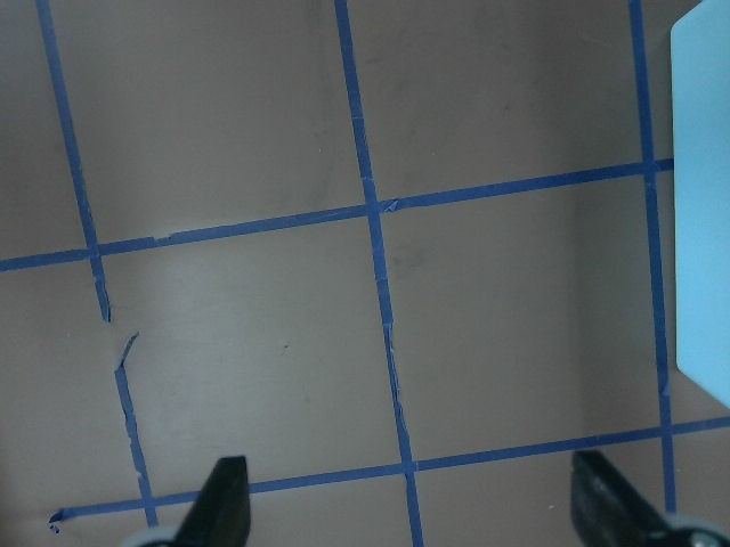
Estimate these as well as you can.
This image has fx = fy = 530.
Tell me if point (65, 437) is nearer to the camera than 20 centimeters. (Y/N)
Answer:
N.
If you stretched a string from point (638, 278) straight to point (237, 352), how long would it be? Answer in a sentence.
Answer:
Measured in 3D, the distance from point (638, 278) to point (237, 352) is 36.1 centimeters.
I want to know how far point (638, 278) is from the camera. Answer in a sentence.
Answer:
In camera coordinates, point (638, 278) has a depth of 46.3 centimeters.
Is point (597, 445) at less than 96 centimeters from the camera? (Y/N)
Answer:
Y.
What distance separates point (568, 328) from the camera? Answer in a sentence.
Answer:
The estimated depth of point (568, 328) from the camera is 47.0 centimeters.
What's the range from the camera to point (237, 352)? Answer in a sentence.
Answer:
The estimated depth of point (237, 352) from the camera is 47.4 centimeters.
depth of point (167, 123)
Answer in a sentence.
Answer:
Point (167, 123) sits 44.4 centimeters from the camera.
